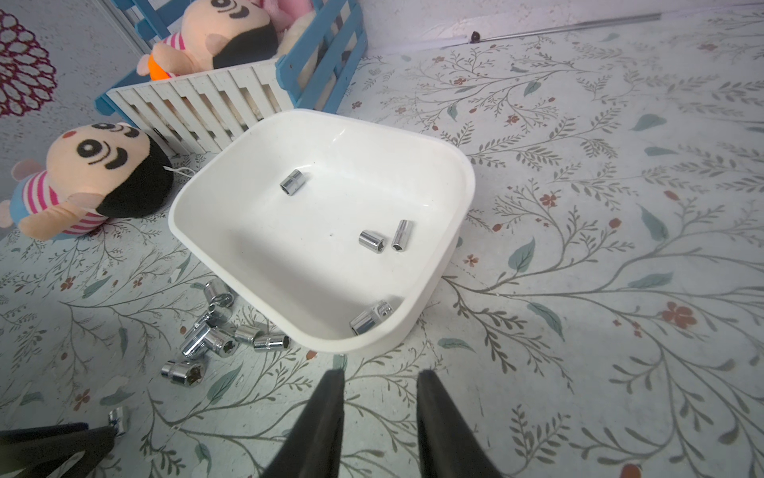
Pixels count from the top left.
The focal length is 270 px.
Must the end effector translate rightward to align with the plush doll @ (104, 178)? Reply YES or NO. NO.
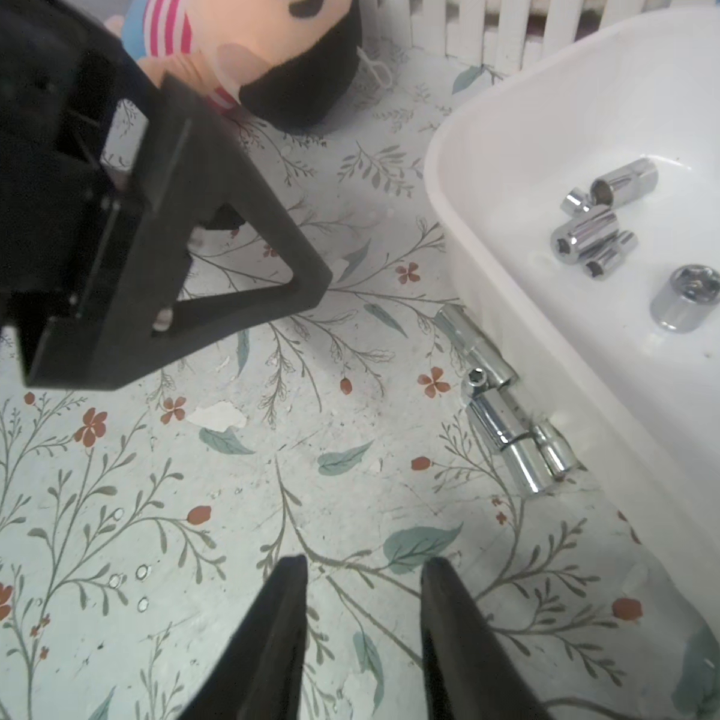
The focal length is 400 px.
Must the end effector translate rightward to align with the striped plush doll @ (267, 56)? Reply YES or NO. NO.
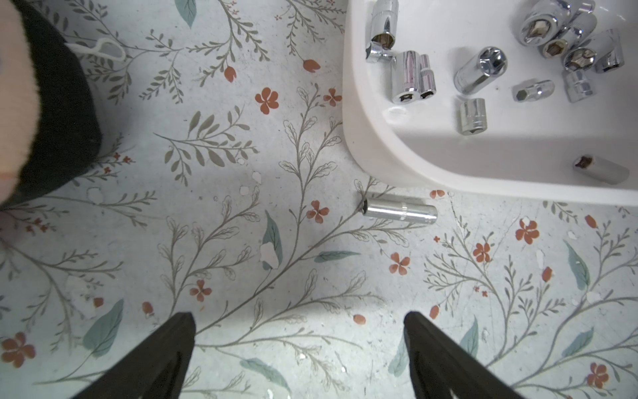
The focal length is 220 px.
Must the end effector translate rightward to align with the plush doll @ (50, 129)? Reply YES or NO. NO.
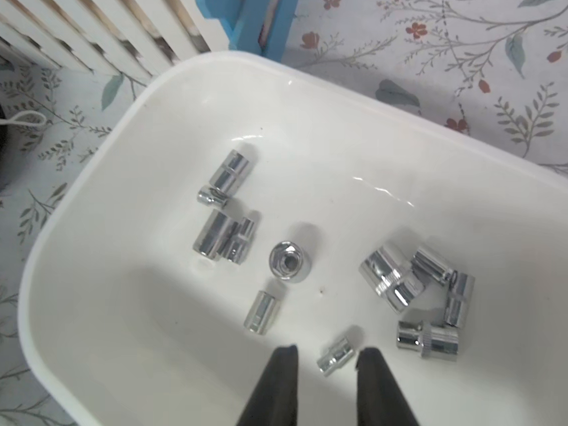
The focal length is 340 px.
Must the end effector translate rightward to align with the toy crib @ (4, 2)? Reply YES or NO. NO.
